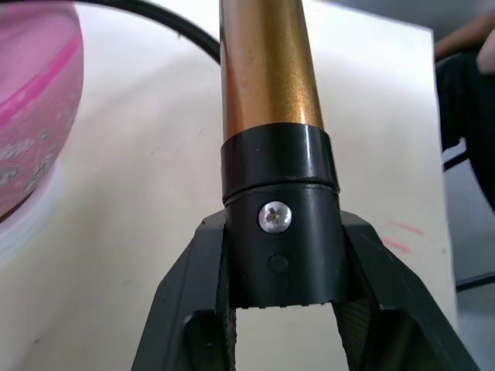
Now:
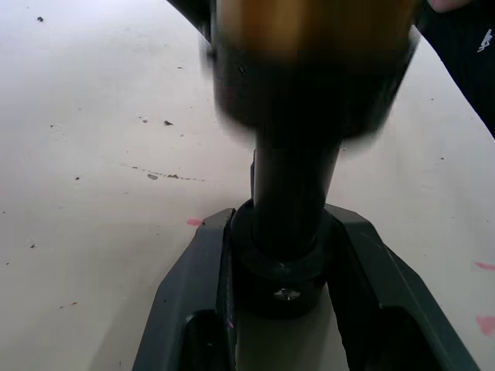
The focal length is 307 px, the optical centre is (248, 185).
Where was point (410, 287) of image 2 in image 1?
on the gripper
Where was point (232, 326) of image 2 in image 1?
on the gripper
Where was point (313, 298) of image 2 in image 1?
on the gripper
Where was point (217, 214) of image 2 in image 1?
on the gripper
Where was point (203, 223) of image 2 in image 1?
on the gripper
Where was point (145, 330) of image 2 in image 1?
on the gripper
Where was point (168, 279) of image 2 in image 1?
on the gripper
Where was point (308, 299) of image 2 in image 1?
on the gripper
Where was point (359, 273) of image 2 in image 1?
on the gripper
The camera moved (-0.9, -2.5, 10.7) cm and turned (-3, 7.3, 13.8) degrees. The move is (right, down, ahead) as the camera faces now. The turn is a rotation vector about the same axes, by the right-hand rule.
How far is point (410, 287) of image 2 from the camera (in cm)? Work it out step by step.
In image 1: it moves with the camera, so can't triangulate
Depth by eye ≈ 6.1 cm
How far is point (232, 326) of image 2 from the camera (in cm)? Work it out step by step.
In image 1: it moves with the camera, so can't triangulate
Depth by eye ≈ 6.8 cm
